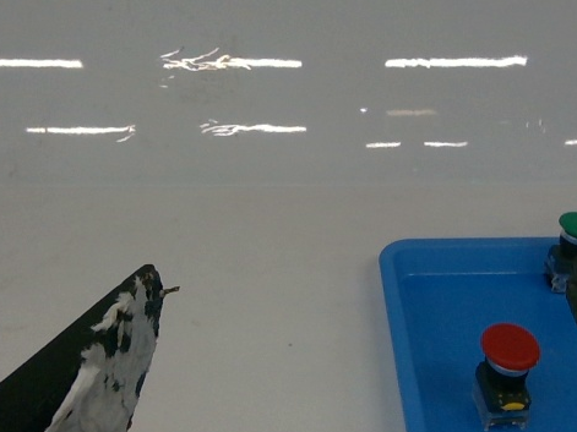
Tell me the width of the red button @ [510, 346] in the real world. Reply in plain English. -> Around 3.7cm, I'd say.
